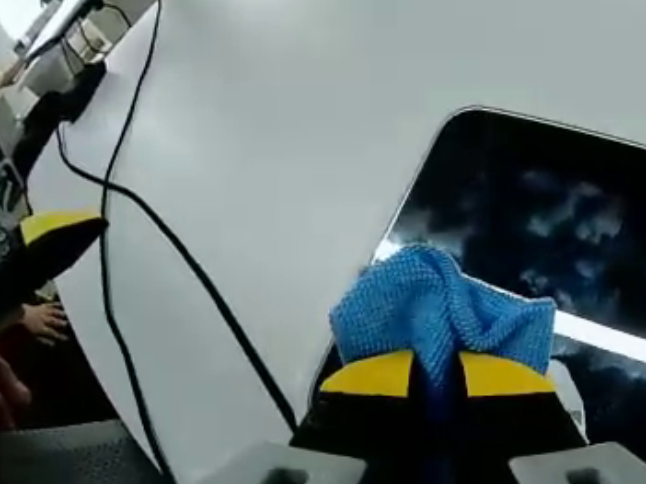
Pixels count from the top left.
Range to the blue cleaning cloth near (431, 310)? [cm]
about 11 cm

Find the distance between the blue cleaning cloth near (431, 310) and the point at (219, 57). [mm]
about 285 mm

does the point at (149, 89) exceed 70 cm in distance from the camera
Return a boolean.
false

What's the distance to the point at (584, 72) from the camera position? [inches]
about 6 in

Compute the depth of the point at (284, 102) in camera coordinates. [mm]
about 232 mm

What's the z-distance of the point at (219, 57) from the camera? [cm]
about 30 cm

